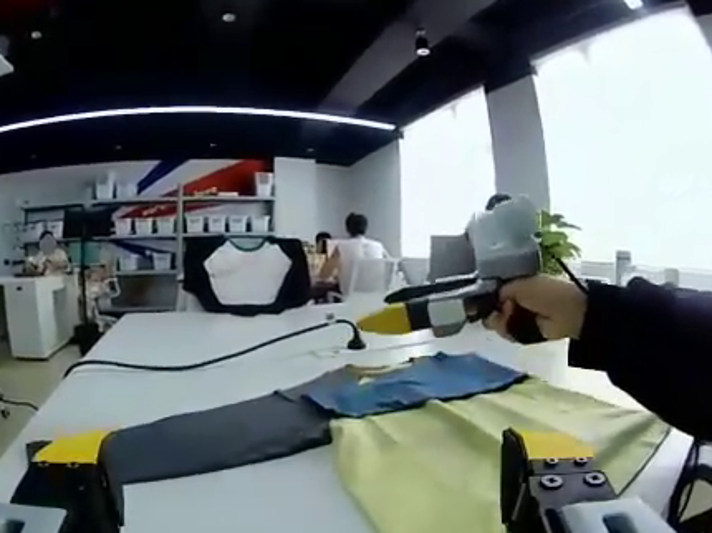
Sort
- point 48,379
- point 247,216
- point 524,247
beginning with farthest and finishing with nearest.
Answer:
1. point 247,216
2. point 48,379
3. point 524,247

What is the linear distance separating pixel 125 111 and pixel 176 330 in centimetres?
368.8

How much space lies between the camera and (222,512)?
0.643ft

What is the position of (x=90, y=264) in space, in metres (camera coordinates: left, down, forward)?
(2.824, -0.057, 2.931)

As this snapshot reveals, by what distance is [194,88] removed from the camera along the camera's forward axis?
3.394m

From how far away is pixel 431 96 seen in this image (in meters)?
3.764

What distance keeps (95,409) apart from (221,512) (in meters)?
0.251

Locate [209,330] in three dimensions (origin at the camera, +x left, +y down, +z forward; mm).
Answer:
(364, 159, 804)

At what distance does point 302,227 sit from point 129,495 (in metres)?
5.358

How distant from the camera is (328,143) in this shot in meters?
5.431

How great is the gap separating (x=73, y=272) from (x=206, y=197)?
2.351 m

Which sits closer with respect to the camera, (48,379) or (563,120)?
(48,379)

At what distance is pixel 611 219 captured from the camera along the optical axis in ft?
6.760

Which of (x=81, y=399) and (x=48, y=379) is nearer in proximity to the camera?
(x=81, y=399)

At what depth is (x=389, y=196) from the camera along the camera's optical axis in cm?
490.8

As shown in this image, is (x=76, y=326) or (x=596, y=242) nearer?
(x=596, y=242)

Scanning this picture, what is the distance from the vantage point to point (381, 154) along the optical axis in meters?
5.108

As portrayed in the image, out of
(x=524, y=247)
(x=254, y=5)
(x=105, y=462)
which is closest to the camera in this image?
(x=105, y=462)

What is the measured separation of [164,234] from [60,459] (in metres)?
5.290

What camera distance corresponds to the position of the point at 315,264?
10.948ft

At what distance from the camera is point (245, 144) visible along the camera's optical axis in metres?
5.169

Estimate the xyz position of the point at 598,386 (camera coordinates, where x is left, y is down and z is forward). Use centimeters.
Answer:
(-37.8, 17.5, 41.4)

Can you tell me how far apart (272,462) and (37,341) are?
3.354m
